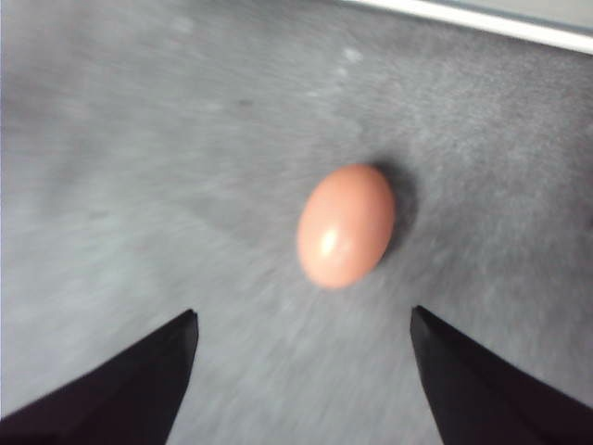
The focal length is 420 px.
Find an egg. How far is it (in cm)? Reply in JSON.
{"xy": [346, 226], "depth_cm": 18.7}
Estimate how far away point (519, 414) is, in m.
0.070
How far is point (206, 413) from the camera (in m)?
0.234
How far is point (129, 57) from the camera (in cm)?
29.8
